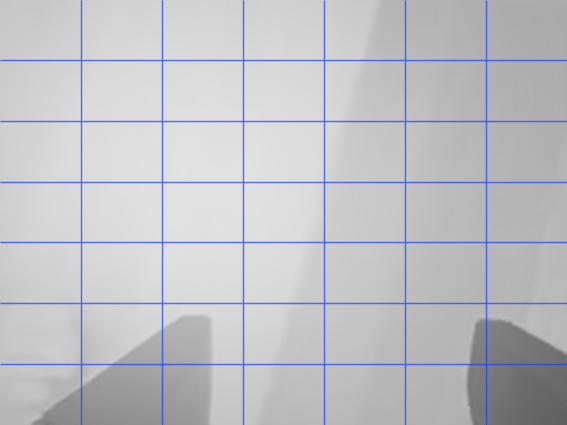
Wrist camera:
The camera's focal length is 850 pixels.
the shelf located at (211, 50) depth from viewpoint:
18.2 cm.
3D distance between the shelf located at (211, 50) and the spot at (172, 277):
5.0 cm.
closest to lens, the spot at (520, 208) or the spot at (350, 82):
The spot at (350, 82).
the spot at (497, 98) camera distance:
32.2 cm.
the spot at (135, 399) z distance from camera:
8.0 cm.
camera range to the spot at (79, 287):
17.1 cm.
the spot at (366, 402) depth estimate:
29.7 cm.
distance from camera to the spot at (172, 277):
16.7 cm.
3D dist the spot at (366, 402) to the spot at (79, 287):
15.3 cm.
